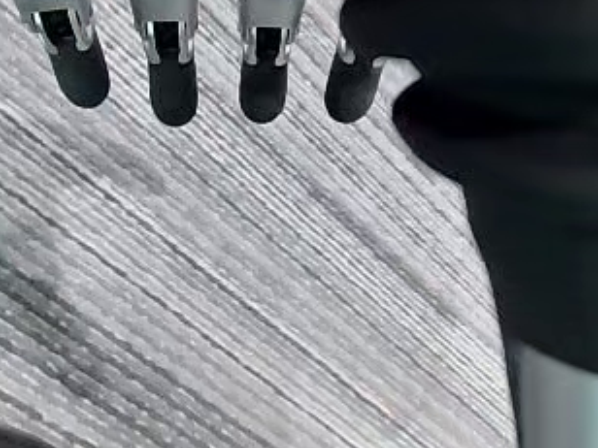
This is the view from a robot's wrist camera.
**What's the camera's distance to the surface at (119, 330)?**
0.294m.

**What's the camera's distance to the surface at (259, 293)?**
0.352m.

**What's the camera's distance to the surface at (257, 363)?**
0.343m.

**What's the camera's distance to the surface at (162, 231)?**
0.318m.

